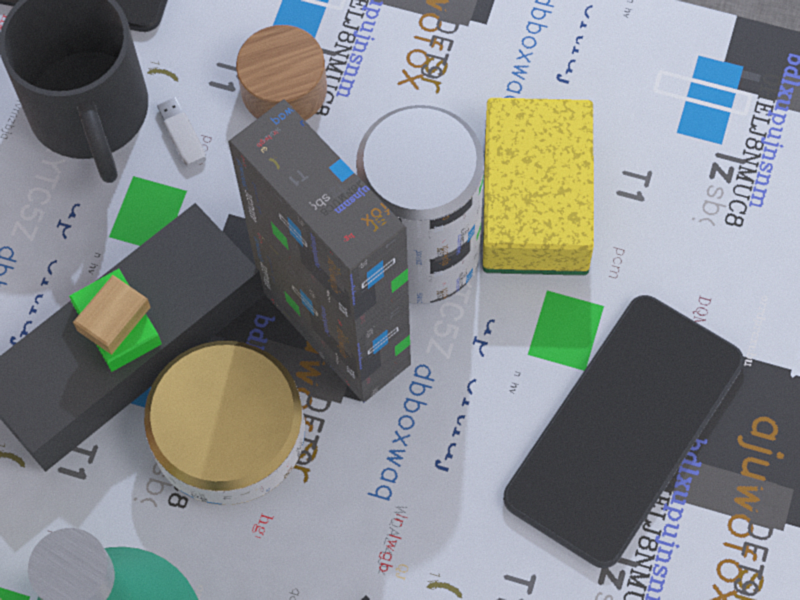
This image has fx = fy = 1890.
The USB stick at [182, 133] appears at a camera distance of 1.108 m.
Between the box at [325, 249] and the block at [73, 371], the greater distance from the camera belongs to the block.
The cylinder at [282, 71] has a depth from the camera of 1.096 m.
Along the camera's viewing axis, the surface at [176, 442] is 1.008 m out.
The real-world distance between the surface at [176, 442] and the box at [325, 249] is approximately 0.177 m.
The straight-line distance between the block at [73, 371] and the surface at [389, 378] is 0.173 m.
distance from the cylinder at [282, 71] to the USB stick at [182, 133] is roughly 0.070 m
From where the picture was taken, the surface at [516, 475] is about 1.026 m away.
